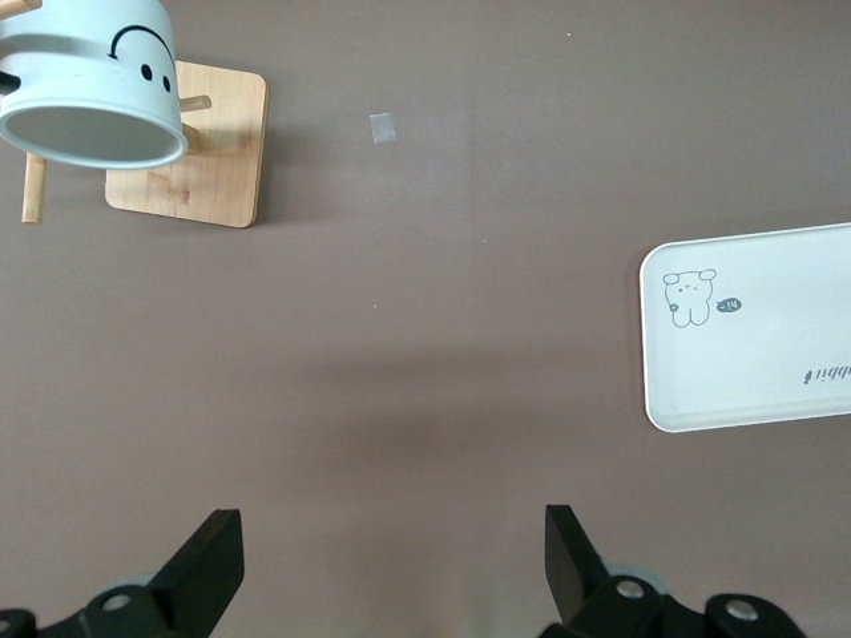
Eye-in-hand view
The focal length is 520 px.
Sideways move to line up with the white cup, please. left by 16.9 centimetres
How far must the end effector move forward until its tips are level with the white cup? 12.0 centimetres
